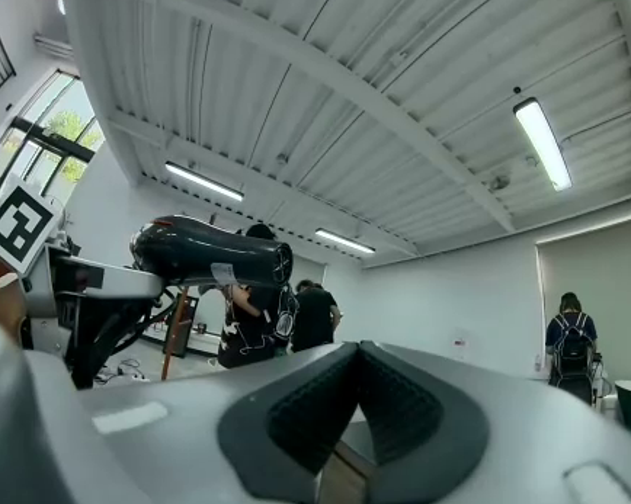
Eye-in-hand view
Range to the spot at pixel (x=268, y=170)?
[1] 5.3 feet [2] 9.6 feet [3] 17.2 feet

2

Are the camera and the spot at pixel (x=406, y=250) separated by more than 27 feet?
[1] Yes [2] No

2

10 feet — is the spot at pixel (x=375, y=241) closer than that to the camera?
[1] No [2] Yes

1

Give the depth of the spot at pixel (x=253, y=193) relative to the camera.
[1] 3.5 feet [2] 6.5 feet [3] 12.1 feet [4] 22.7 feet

3

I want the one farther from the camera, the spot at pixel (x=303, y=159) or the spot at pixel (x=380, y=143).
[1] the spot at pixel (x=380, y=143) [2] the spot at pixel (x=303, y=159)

2

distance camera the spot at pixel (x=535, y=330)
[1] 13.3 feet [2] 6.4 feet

2

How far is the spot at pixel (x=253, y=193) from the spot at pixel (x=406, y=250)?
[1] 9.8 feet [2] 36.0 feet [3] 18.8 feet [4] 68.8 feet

1

